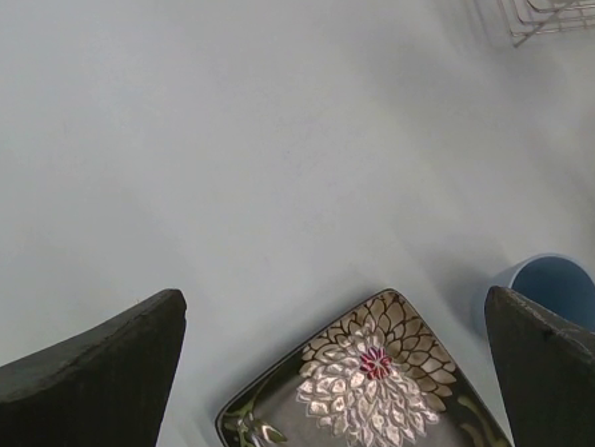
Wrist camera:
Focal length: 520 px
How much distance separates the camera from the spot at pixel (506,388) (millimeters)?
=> I'd say 127 mm.
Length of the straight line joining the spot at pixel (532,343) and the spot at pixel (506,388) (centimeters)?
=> Somewhere around 2.4 cm.
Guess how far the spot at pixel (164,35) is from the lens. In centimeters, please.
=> Around 51.7 cm.
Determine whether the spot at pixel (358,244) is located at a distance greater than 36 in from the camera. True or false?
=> False.
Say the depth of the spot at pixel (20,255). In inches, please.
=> Around 18.1 in.
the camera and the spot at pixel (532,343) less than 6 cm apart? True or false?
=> False.
